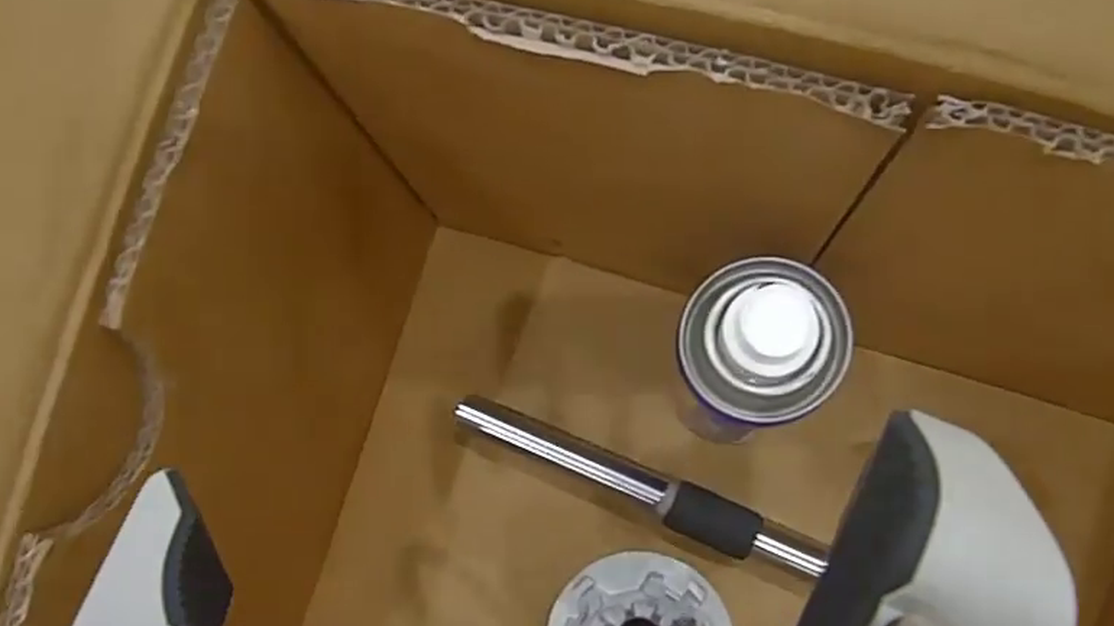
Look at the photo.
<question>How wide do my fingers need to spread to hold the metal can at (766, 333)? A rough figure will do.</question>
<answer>4 cm</answer>
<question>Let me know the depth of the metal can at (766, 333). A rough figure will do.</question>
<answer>16 cm</answer>
